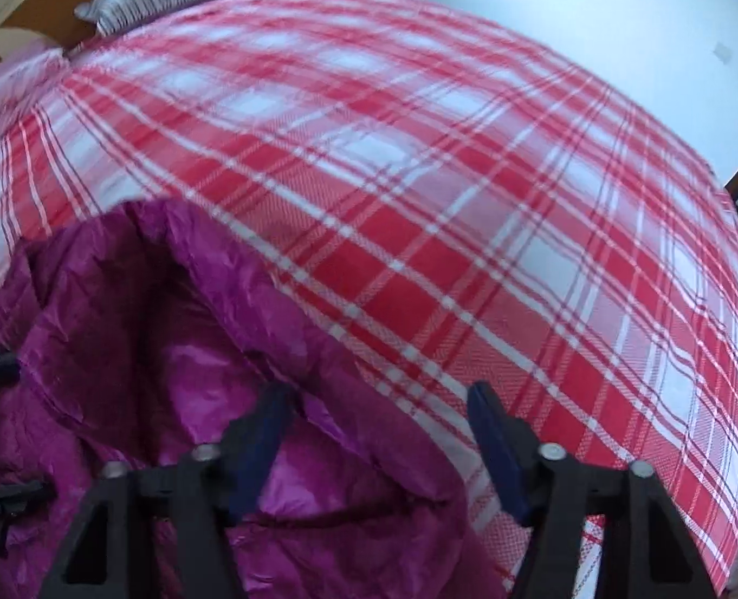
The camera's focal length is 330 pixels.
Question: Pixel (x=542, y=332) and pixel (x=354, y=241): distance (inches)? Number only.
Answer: 5.3

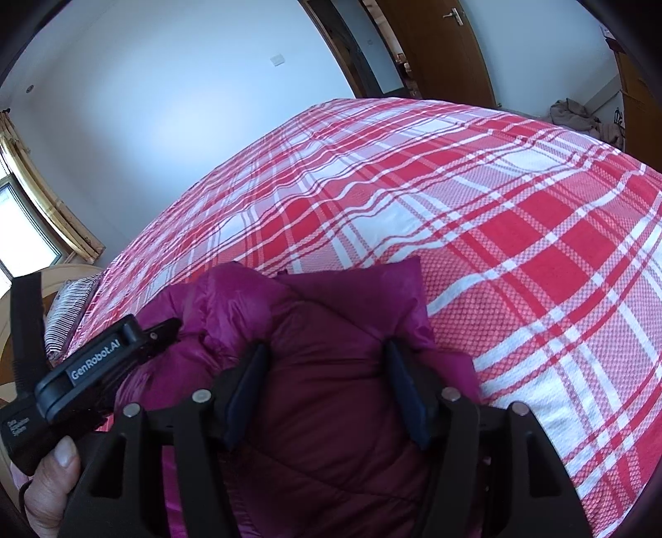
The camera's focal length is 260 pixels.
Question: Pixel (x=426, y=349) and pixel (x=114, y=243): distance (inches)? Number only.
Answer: 103.3

